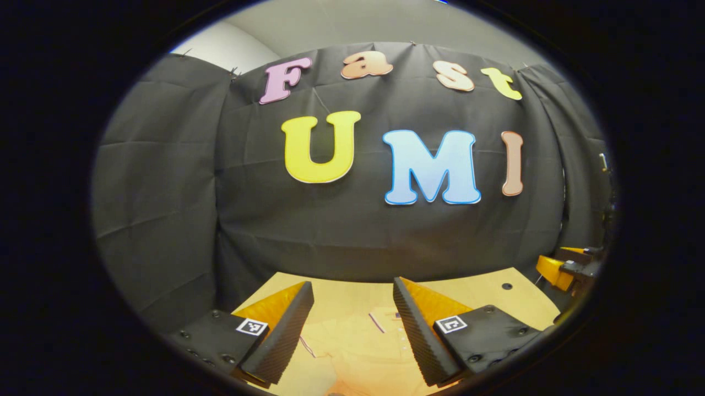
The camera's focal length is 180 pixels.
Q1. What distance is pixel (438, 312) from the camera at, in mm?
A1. 80

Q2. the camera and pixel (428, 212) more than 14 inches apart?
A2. yes

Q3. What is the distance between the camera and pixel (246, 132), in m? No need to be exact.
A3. 0.87

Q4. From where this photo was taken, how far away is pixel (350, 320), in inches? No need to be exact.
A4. 19

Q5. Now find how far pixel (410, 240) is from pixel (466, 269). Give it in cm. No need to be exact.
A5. 35

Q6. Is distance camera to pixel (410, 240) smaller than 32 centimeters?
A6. no

